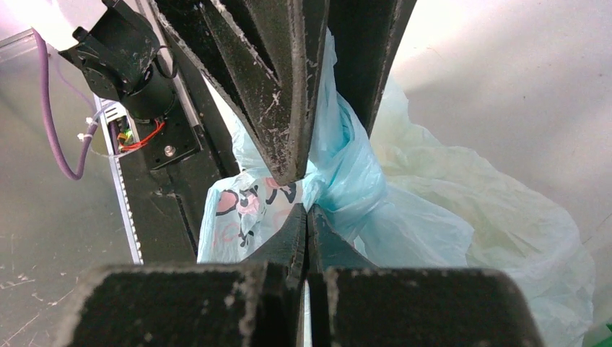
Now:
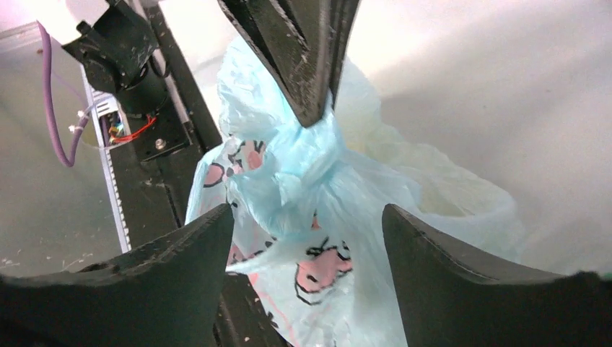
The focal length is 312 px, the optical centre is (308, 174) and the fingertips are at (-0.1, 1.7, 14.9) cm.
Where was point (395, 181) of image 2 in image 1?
[446, 227]
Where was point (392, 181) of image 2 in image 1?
[442, 227]
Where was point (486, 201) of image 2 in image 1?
[542, 222]
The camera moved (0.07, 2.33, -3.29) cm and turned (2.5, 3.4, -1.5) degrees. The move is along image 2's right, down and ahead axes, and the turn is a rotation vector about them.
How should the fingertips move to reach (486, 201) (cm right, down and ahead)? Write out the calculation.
Same point in image 1: (542, 222)
Lens distortion: small
With the camera's turn undone = (542, 222) rotated by (-2.5, -3.4, 1.5) degrees = (515, 239)
Parallax in y = 239 − 201 = 38 px
Pixels from centre = 239 − 174 = 65 px
Depth = (focal length × move down − pixels from centre × move ahead) / parallax = (312 × 2.33 − 65 × (-3.29)) / 38 = (726.96 − (-213.85)) / 38 = 940.81 / 38 = 24.8 cm
Right of the camera ≈ 14.3 cm
Down from the camera ≈ 2.1 cm
Offset = (right, down, depth) − fingertips = (14.3, 2.1, 24.8) − (-0.1, 1.7, 14.9) = (14.4, 0.4, 9.9) cm
Between the fingers? no
